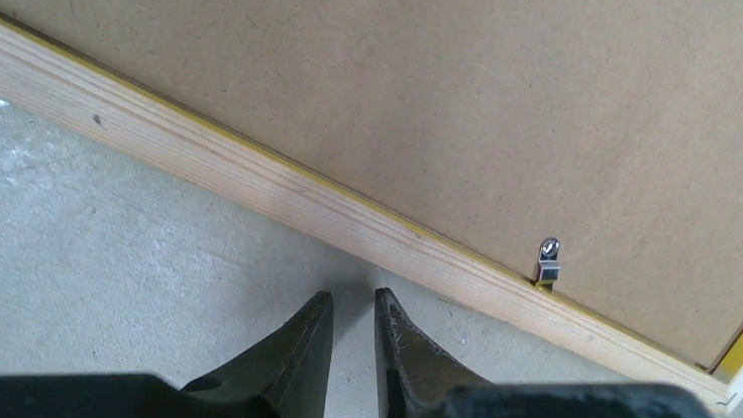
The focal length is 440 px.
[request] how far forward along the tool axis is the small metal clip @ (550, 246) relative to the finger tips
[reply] Approx. 0.8 inches.
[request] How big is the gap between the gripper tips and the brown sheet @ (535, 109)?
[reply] 3.4 inches, roughly.
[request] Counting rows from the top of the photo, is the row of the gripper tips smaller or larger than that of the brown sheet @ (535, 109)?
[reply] The row number is larger for the gripper tips.
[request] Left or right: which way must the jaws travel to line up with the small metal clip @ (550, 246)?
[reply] The small metal clip @ (550, 246)? right.
